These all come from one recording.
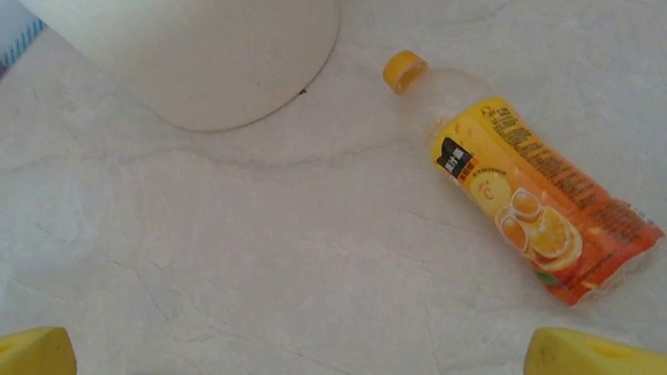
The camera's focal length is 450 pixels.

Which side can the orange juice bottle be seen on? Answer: right
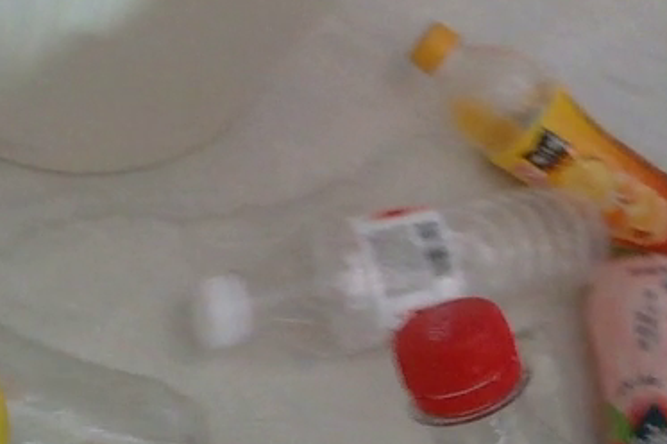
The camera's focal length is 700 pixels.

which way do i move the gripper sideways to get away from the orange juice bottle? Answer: left
